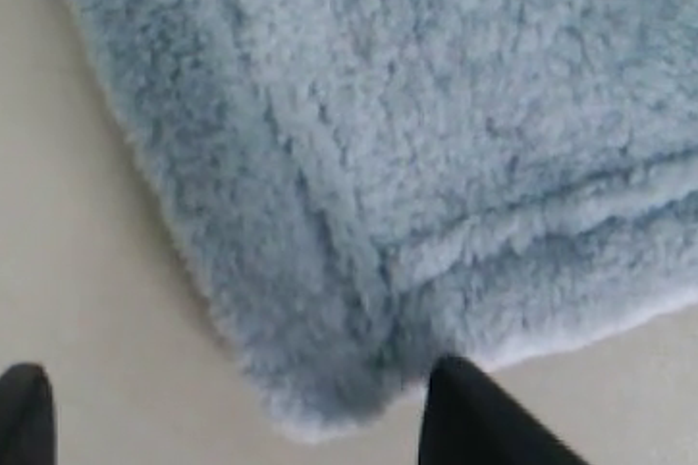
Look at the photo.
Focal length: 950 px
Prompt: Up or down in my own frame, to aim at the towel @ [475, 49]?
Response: Up

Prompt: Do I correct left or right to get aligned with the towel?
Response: Right

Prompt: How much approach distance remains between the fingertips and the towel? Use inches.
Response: 0.3 inches

